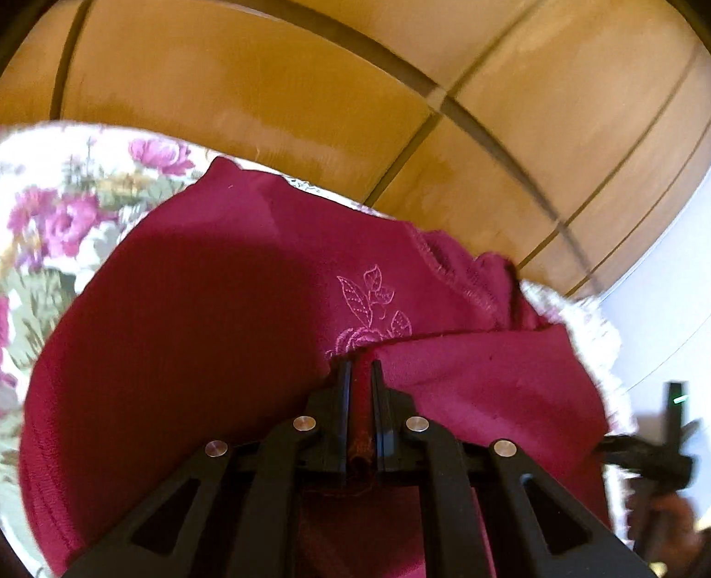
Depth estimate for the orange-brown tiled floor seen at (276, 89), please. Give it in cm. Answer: 20.5 centimeters.
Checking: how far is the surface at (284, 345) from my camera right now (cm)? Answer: 10.3 centimeters.
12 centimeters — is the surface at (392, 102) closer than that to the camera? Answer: No.
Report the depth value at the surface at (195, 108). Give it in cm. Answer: 19.3 centimeters.
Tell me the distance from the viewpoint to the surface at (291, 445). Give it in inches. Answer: 2.6 inches.
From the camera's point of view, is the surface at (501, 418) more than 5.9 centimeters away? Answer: Yes.
